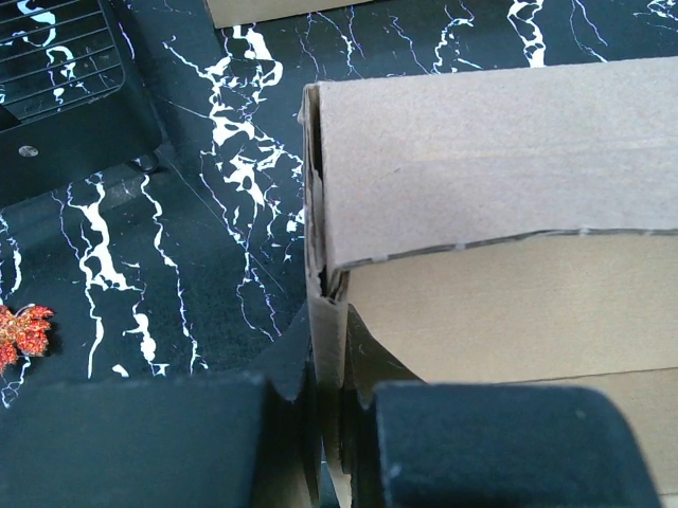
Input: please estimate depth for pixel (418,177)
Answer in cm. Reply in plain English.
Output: Somewhere near 7.2cm.
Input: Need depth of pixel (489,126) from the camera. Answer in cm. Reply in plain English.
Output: I'd estimate 8.0cm.
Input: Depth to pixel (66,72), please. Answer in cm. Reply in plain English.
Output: The camera is 28.7cm from pixel (66,72).
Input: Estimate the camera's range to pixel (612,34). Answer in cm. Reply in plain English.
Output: It's about 29.3cm away.
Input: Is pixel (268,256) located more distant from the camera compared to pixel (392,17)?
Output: Nope
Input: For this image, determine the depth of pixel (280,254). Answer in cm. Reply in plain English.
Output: 25.2cm or so.
